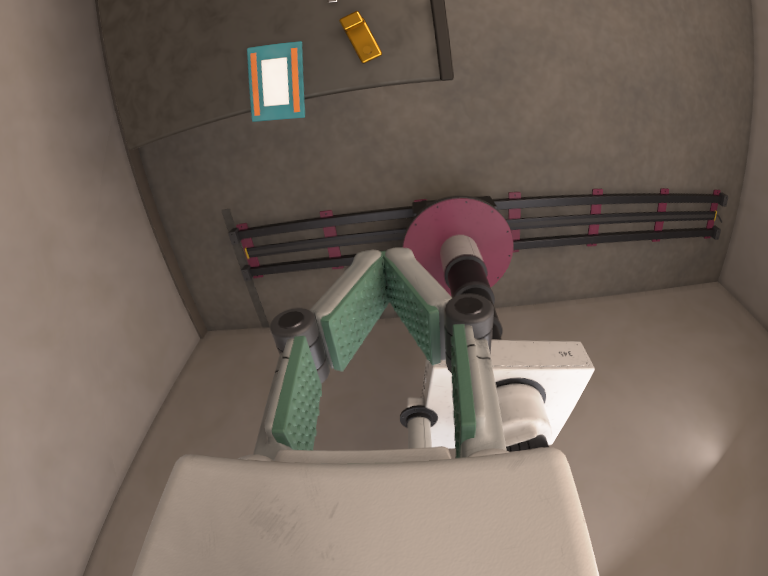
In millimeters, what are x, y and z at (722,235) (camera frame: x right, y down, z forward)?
(2138, -332, 1624)

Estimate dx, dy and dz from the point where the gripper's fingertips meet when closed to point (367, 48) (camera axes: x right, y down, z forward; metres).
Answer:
(-0.035, -0.488, 0.488)

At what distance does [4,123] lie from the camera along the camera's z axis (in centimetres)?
72.1

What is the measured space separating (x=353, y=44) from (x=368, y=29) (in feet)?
0.152

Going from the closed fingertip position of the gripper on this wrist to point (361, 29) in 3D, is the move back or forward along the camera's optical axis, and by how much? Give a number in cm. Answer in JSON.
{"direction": "forward", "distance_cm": 48.6}

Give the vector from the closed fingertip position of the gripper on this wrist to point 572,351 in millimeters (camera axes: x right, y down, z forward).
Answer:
(437, 150, 616)

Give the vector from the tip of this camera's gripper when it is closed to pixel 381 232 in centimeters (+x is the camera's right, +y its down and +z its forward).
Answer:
(-1.3, -26.0, 157.2)

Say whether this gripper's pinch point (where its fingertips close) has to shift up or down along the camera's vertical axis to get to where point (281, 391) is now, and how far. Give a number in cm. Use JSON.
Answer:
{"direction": "down", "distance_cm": 3.0}

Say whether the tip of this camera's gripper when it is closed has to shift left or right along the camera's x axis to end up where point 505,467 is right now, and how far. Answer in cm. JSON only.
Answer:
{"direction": "right", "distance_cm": 1.9}

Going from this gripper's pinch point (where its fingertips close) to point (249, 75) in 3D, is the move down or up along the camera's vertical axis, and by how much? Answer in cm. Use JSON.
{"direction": "up", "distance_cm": 47.9}

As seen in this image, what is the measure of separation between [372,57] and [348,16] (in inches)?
4.20

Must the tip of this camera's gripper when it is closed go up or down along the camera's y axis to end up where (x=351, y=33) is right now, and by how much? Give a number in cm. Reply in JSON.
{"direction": "up", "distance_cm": 53.4}

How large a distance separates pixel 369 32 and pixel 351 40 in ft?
0.137

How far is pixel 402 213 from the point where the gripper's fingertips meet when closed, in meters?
1.542

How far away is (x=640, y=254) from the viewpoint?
174.3 centimetres

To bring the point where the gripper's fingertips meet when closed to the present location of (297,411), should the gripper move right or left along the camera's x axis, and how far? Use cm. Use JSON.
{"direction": "left", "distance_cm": 2.5}

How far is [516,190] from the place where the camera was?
1.611 metres

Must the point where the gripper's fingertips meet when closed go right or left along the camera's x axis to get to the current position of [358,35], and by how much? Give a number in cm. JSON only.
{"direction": "left", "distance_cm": 5.5}

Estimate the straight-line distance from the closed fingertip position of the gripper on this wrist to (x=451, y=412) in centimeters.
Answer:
72.4

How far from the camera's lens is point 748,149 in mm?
1309
